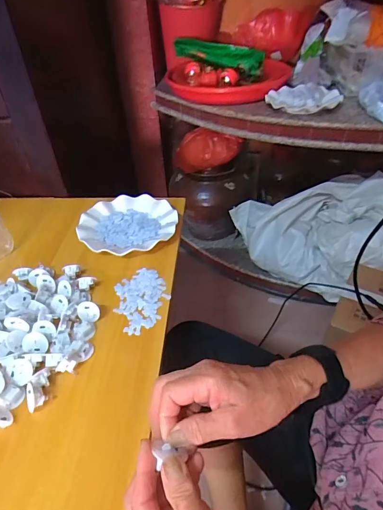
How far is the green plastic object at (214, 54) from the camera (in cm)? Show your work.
Endpoints: (174, 43), (263, 65)
True size ≈ 25.8 cm
Apparent size = √((263 - 174)² + (65 - 43)²) = 92 px
Focal length ≈ 350 px
Depth = focal length · true size / apparent size = 350 · 25.8 / 92 = 98.2 cm
